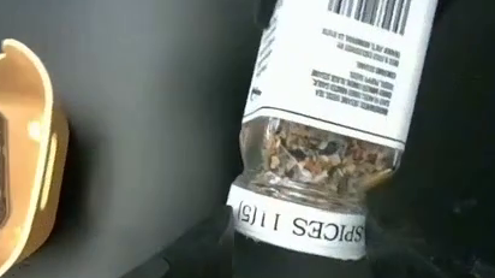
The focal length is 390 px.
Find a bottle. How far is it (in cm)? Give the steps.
Location: (343, 47)
Endpoints: (255, 67), (413, 103)
Size in the image = sqrt((413 - 255)^2 + (103 - 67)^2) = 162 px
True size ≈ 4.5 cm
Distance = focal length * true size / size in the image = 390 * 4.5 / 162 = 10.8 cm
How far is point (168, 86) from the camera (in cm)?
22.7
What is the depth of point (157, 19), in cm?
23.2
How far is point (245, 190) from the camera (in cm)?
10.5
